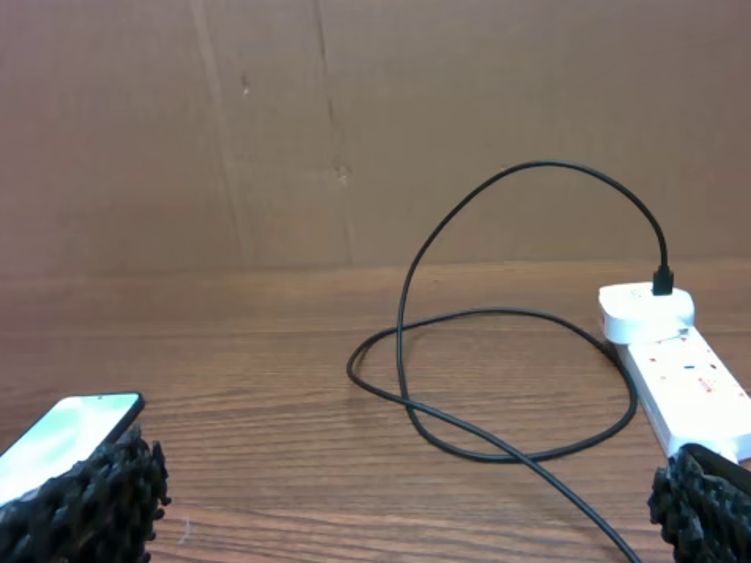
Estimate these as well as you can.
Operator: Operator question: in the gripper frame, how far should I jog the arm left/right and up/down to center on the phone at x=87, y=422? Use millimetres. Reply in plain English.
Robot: The sideways and vertical offset from the gripper's axis to the phone at x=87, y=422 is 265 mm left and 194 mm down.
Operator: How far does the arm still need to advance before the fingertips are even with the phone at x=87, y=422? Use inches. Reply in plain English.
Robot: In the gripper's forward direction, the gap from the tips to the phone at x=87, y=422 measures 9.5 in.
